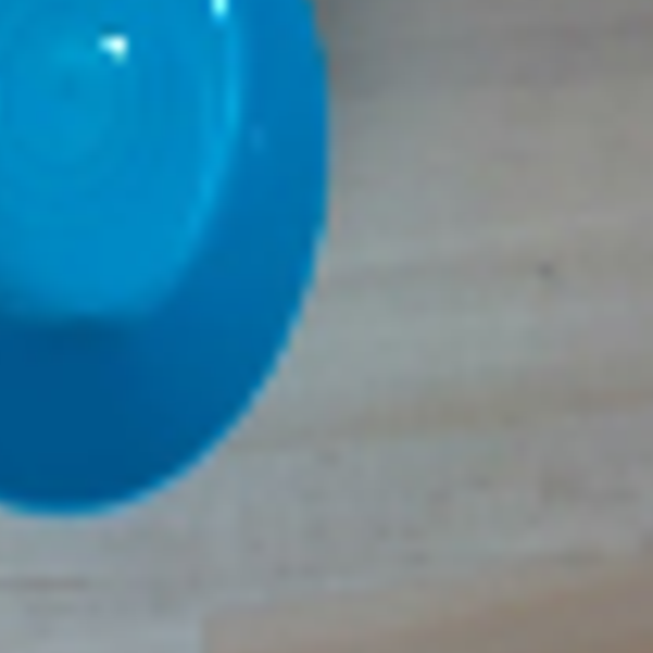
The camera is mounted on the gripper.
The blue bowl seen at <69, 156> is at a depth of forty centimetres.
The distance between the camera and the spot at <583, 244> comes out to forty-five centimetres.
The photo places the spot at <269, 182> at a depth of forty centimetres.
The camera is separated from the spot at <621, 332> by forty-seven centimetres.
